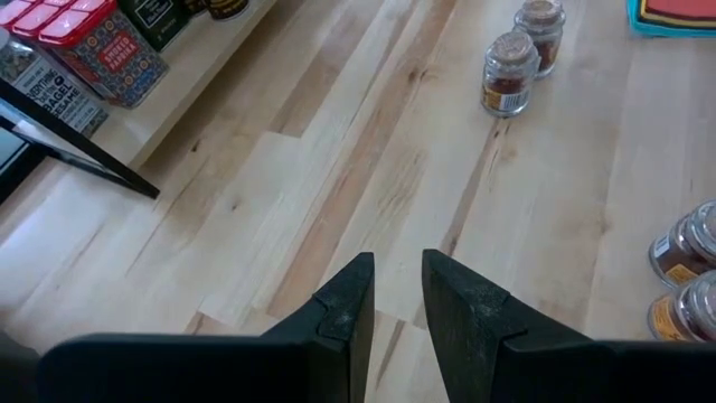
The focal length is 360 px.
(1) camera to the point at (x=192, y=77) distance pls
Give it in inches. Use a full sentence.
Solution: The point at (x=192, y=77) lies at roughly 14.9 inches from the camera.
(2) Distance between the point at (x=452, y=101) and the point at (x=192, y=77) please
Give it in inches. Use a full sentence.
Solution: A string stretched from the point at (x=452, y=101) to the point at (x=192, y=77) would measure 10.5 inches.
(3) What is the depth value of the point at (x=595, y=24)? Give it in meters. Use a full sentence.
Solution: Along the camera's viewing axis, the point at (x=595, y=24) is 0.350 meters out.
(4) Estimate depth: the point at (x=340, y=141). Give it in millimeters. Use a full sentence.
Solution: The camera sees the point at (x=340, y=141) at a depth of 348 millimeters.
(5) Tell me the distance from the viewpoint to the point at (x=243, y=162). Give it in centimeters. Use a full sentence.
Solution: The point at (x=243, y=162) sits 36.3 centimeters from the camera.
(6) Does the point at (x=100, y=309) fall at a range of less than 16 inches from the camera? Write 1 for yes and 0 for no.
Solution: 1
